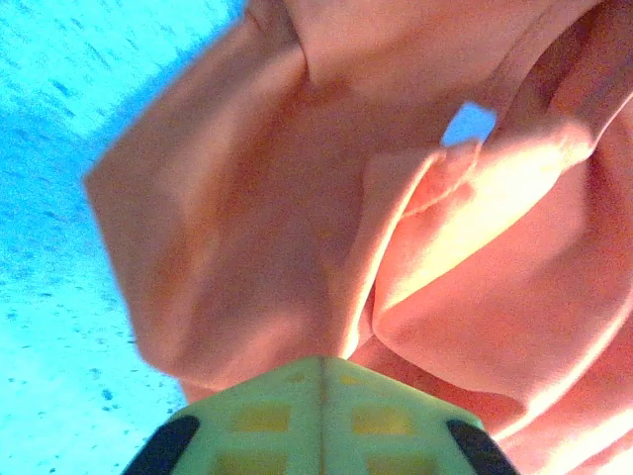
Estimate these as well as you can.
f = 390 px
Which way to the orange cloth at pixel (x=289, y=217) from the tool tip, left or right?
Left.
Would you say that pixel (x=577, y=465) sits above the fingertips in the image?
No.
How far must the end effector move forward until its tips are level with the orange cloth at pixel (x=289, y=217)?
100 millimetres.
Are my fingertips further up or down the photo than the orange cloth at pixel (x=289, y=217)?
Down.
